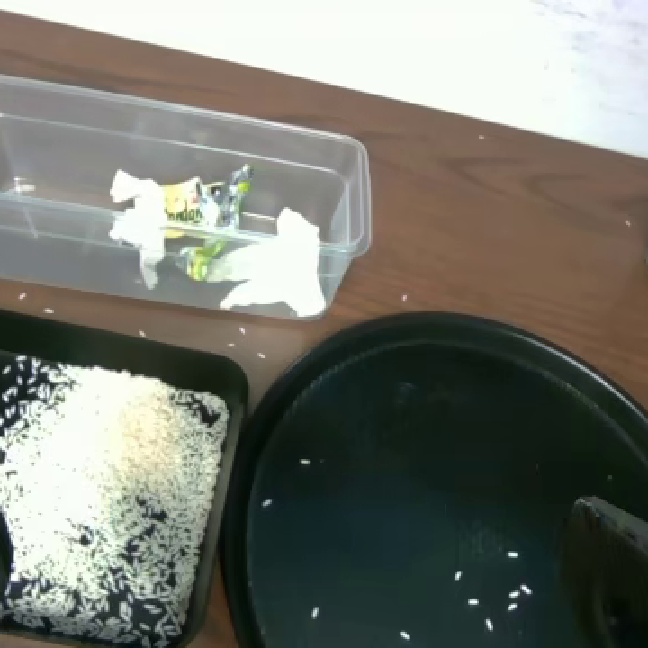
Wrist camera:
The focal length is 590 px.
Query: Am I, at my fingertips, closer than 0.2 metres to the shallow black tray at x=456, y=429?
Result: no
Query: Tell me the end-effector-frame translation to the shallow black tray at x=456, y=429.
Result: 0.130 metres to the right; 0.193 metres down; 0.293 metres forward
